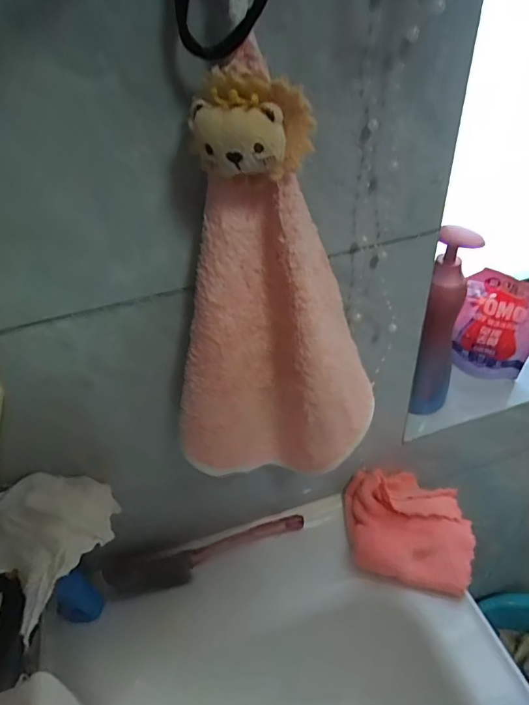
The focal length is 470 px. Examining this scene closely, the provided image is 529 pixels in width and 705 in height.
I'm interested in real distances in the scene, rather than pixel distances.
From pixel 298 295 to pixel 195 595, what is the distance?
1.292ft

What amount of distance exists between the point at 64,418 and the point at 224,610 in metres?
0.307

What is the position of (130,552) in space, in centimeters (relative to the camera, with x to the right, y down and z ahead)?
(-15.0, 22.5, 52.8)

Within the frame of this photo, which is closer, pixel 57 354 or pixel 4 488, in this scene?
pixel 57 354

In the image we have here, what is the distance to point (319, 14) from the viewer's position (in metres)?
0.259

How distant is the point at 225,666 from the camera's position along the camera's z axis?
0.523 m

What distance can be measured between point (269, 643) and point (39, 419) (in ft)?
1.196

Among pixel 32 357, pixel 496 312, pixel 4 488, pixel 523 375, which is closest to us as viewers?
pixel 32 357

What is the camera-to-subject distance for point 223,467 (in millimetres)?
421

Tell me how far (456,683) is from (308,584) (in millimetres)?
174

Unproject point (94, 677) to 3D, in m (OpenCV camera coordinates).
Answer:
(-0.180, 0.345, 0.498)

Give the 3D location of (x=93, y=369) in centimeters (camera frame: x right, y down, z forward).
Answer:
(-13.5, 1.4, 37.0)

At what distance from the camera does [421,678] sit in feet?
1.626

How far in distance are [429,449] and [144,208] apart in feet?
1.599

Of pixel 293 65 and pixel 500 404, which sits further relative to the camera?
pixel 500 404

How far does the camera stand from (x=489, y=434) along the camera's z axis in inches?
26.15

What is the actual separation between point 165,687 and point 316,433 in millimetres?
343

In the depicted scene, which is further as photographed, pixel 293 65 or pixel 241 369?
pixel 241 369

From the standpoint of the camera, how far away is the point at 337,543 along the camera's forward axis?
0.560 m

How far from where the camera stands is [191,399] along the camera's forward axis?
0.375 metres

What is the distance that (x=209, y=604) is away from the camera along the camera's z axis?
0.538 m

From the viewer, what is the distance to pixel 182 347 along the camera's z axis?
388mm

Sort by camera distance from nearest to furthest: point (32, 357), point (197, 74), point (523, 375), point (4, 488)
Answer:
point (197, 74) < point (32, 357) < point (4, 488) < point (523, 375)
